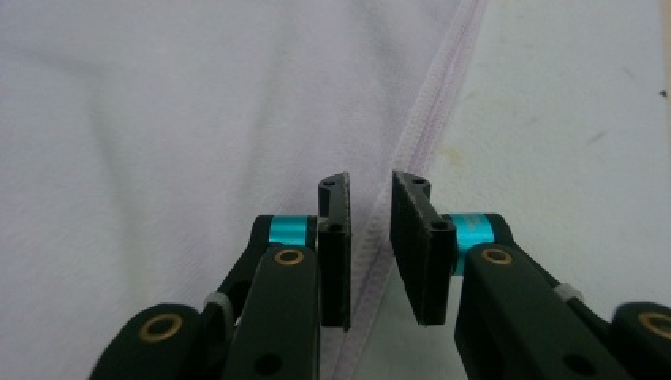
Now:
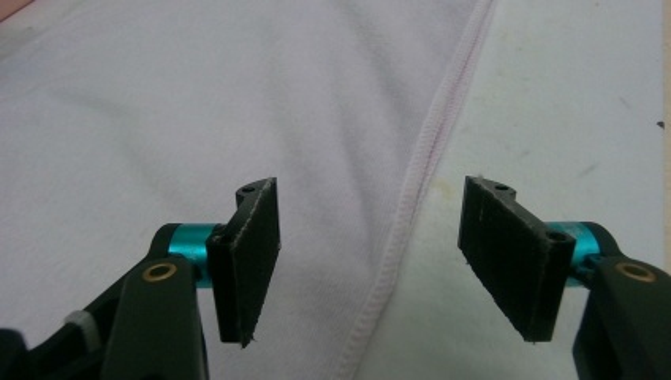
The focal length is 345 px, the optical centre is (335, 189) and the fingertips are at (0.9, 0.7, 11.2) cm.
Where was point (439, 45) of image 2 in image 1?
[437, 10]
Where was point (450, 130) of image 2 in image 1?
[454, 96]
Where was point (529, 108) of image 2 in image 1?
[534, 75]
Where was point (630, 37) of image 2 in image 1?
[630, 9]
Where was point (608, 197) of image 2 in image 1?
[617, 164]
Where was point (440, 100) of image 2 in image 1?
[439, 66]
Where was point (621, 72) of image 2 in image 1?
[622, 42]
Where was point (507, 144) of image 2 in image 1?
[514, 111]
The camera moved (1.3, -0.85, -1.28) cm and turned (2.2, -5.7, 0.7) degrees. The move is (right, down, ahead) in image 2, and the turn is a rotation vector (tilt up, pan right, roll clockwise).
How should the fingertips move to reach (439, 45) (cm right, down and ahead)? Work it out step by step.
Same point in image 1: (437, 10)
Lens distortion: small
With the camera's turn undone = (437, 10) rotated by (-2.2, 5.7, -0.7) degrees = (471, 19)
Disparity in x = 471 - 439 = 32 px
Pixels from centre = 471 - 335 = 136 px
Depth = (focal length × move right - pixels from centre × move ahead) / disparity = (345 × 1.3 - 136 × (-1.28)) / 32 = (448.5 - (-174.08)) / 32 = 622.58 / 32 = 19.5 cm
Right of the camera = (x - centre x) × depth / focal length = (439 - 335) × 19.5 / 345 = 5.9 cm
Down from the camera = (y - centre y) × depth / focal length = (45 - 189) × 19.5 / 345 = -8.1 cm
From the fingertips = (right, down, depth) - fingertips = (5.9, -8.1, 19.5) - (0.9, 0.7, 11.2) = (5.0, -8.8, 8.3) cm
Between the fingers? no
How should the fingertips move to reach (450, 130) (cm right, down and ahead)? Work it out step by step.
Same point in image 1: (454, 96)
Lens distortion: small
With the camera's turn undone = (454, 96) rotated by (-2.2, 5.7, -0.7) degrees = (491, 105)
Disparity in x = 491 - 450 = 41 px
Pixels from centre = 491 - 335 = 156 px
Depth = (focal length × move right - pixels from centre × move ahead) / disparity = (345 × 1.3 - 156 × (-1.28)) / 41 = (448.5 - (-199.68)) / 41 = 648.18 / 41 = 15.8 cm
Right of the camera = (x - centre x) × depth / focal length = (450 - 335) × 15.8 / 345 = 5.3 cm
Down from the camera = (y - centre y) × depth / focal length = (130 - 189) × 15.8 / 345 = -2.7 cm
From the fingertips = (right, down, depth) - fingertips = (5.3, -2.7, 15.8) - (0.9, 0.7, 11.2) = (4.4, -3.4, 4.6) cm
Between the fingers? no
